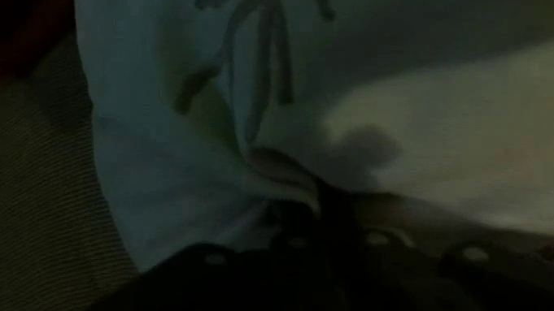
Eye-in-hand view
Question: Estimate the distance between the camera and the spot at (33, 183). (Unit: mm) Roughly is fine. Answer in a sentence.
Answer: Relative to the camera, the spot at (33, 183) sits at a depth of 675 millimetres.

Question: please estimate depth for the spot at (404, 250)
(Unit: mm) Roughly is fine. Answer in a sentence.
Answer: In this image, the depth of the spot at (404, 250) is roughly 130 millimetres.

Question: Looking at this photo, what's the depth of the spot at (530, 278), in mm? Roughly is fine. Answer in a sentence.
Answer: The camera is separated from the spot at (530, 278) by 120 millimetres.

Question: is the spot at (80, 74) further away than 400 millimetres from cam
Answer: yes

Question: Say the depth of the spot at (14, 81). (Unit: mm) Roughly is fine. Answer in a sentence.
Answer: Measured from the camera, the spot at (14, 81) is 711 millimetres away.

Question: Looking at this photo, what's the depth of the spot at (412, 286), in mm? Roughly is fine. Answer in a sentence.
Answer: Measured from the camera, the spot at (412, 286) is 107 millimetres away.

